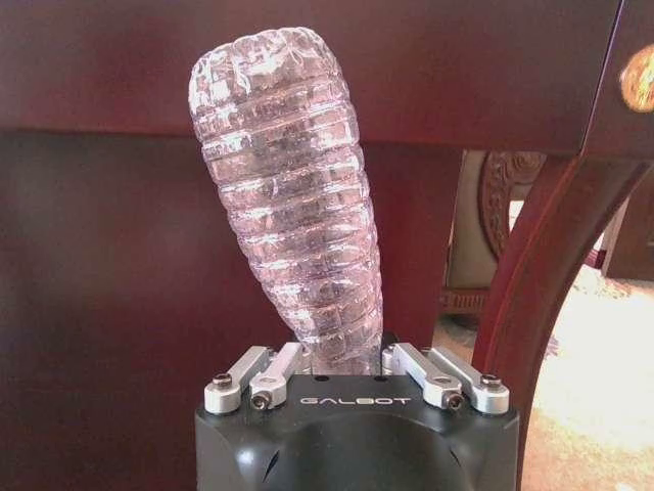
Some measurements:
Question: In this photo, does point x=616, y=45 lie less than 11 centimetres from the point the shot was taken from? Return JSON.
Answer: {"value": false}

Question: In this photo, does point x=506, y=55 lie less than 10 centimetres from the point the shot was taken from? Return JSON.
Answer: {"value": false}

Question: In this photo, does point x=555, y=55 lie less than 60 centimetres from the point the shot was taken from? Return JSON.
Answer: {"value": true}

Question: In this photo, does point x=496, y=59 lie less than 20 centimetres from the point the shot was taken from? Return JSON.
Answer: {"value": false}

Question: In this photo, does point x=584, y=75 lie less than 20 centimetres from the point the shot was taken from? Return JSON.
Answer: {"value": false}

